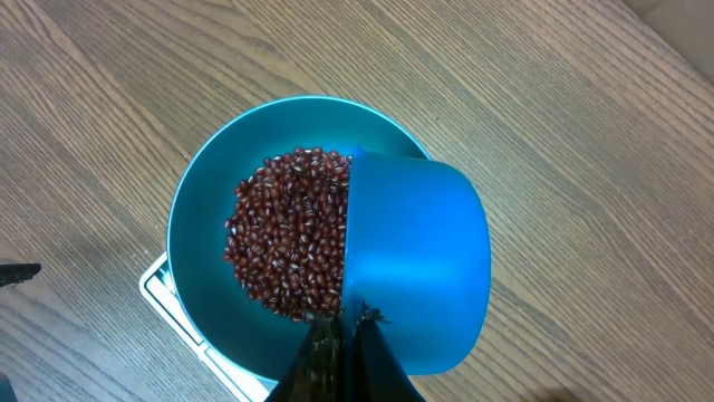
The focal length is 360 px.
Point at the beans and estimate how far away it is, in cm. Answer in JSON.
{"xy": [289, 241], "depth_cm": 25.7}
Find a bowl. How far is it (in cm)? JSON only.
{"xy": [196, 233], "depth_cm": 23.2}
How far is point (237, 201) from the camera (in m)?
0.26
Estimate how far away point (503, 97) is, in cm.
31.9
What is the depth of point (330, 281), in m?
0.26
